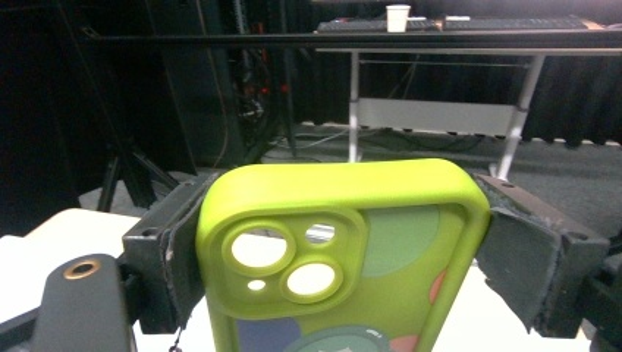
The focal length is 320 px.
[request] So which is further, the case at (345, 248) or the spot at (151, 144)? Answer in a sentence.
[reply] From the camera's viewpoint, the farther of the case at (345, 248) and the spot at (151, 144) is the spot at (151, 144).
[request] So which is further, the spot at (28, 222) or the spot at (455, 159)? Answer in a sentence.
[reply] From the camera's viewpoint, the farther of the spot at (28, 222) and the spot at (455, 159) is the spot at (455, 159).
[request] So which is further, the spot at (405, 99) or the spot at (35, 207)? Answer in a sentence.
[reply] From the camera's viewpoint, the farther of the spot at (405, 99) and the spot at (35, 207) is the spot at (405, 99).
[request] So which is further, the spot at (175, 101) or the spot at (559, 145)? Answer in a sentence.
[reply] From the camera's viewpoint, the farther of the spot at (175, 101) and the spot at (559, 145) is the spot at (559, 145).
